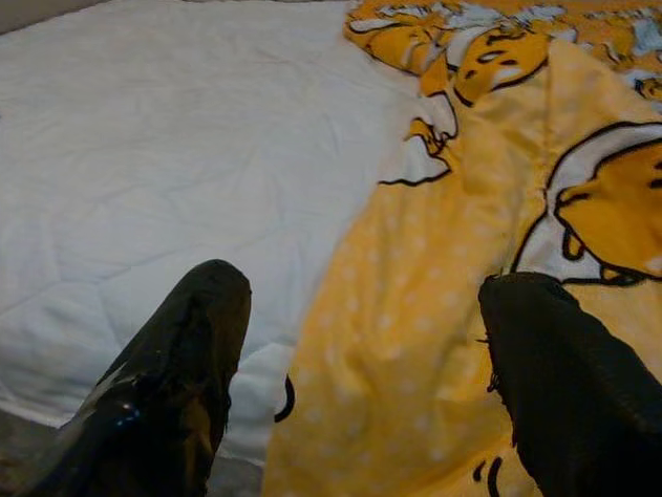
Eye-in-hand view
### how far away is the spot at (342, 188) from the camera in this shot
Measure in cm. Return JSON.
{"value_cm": 46.3}

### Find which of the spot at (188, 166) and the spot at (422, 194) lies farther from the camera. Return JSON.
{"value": "spot at (188, 166)"}

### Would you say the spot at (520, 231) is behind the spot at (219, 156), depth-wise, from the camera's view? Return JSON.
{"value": false}

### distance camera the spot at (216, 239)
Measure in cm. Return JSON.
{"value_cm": 40.1}

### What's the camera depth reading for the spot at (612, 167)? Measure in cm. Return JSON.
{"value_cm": 36.9}

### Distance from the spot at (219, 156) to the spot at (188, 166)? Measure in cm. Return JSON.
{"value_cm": 3.9}

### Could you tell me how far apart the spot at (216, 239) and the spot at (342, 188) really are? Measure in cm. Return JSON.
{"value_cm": 14.7}

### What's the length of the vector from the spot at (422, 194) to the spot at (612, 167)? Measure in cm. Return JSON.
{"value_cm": 16.4}

